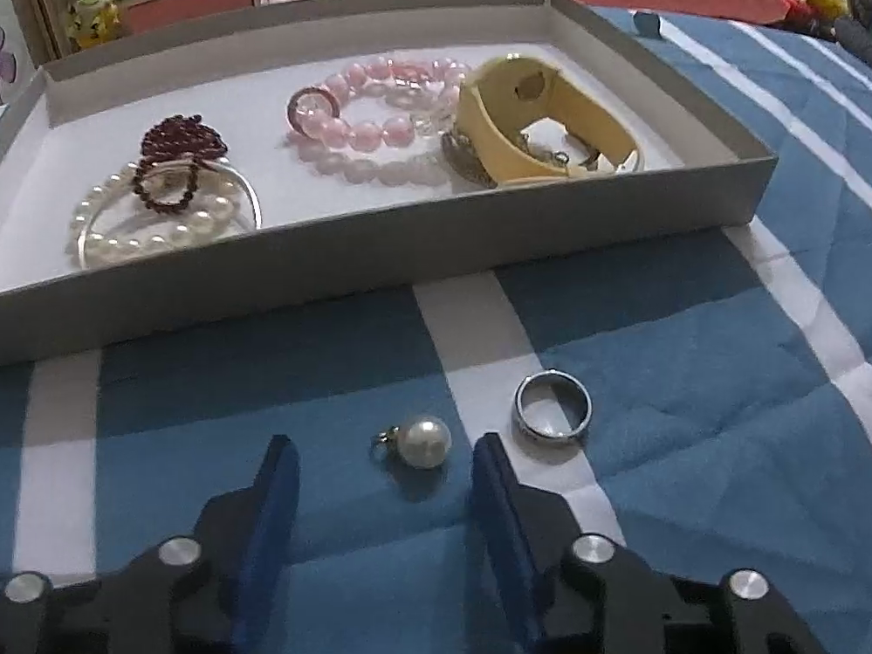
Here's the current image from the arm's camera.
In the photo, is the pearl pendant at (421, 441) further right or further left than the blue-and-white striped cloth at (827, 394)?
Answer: left
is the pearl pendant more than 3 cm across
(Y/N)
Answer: N
